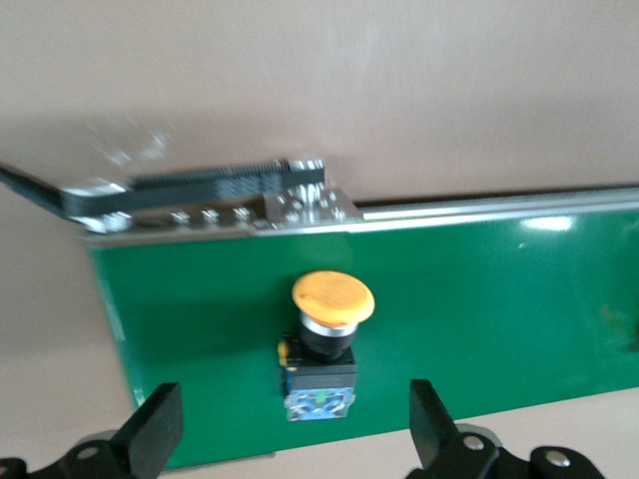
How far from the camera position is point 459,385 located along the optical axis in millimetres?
253

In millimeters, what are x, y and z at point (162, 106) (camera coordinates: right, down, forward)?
(-92, -79, 220)

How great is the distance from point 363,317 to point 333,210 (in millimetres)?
61

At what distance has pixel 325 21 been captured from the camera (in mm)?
218

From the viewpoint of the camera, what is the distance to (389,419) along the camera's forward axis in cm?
25.3

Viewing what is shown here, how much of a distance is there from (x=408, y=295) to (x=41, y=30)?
0.778 ft

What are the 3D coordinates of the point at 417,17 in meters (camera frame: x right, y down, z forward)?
(0.056, -0.134, 0.227)

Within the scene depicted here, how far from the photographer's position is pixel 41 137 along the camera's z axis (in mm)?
214

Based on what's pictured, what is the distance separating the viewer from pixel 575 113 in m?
0.272

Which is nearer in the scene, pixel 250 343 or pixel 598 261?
pixel 250 343

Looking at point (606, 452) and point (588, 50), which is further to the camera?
point (606, 452)

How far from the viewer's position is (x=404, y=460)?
0.390 meters

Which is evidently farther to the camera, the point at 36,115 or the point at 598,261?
the point at 598,261

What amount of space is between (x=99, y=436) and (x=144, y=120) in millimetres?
247

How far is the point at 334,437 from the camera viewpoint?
249 mm

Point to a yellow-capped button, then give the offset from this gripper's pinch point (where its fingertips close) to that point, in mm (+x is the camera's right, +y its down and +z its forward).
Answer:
[325,344], offset (12, -11, 31)

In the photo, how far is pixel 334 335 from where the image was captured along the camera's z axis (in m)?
0.192

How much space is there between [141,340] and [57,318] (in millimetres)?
100

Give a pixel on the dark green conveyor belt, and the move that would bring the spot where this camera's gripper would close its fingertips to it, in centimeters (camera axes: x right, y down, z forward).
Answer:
[498,318], offset (11.9, -1.6, 7.3)
